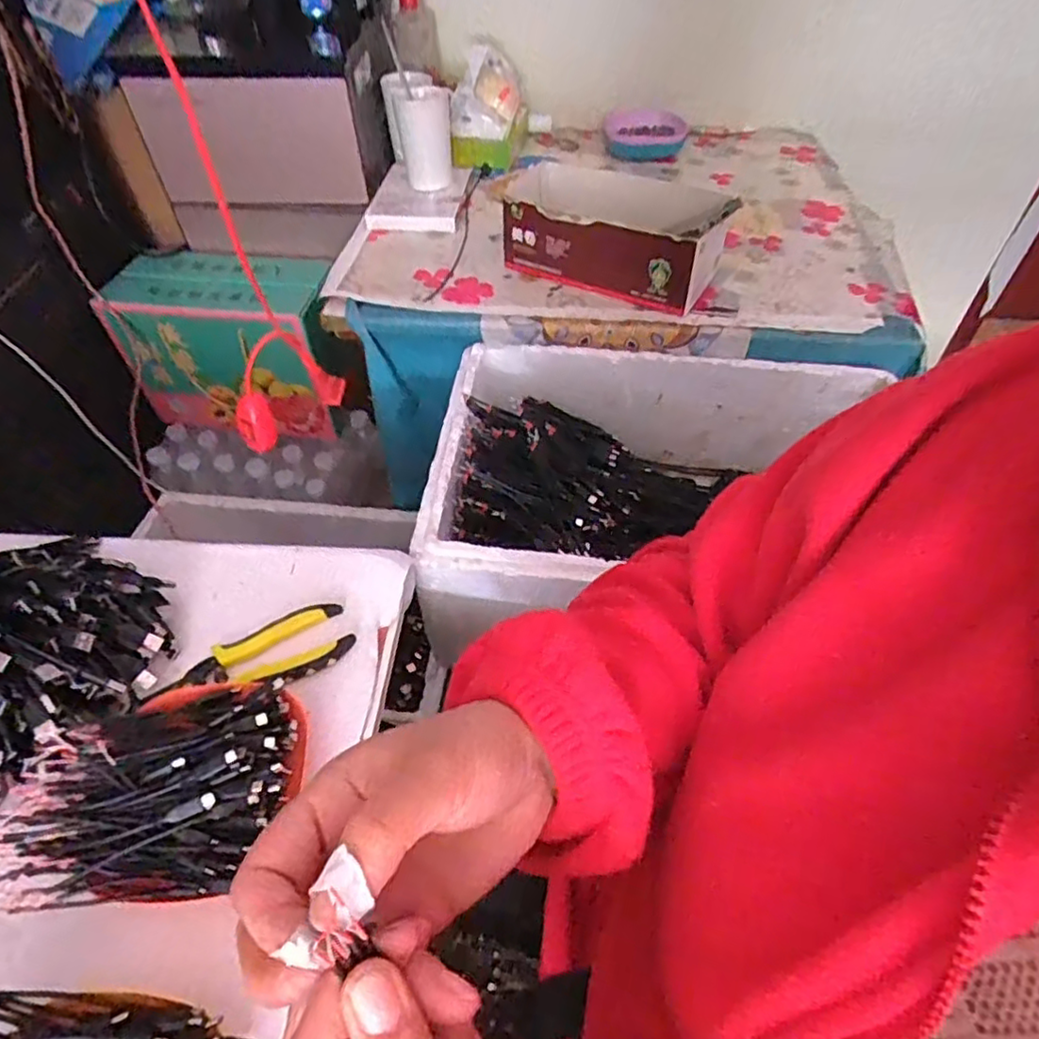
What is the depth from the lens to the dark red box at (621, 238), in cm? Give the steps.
Opposite edges: (500, 198), (724, 243)
Physical size across the line of sight ≈ 28.5 cm
Size in pixels = √((724 − 500)² + (243 − 198)²) = 228 px
Focal length ≈ 640 px
Distance = focal length × physical size ÷ size in pixels = 640 × 28.5 ÷ 228 = 80.0 cm
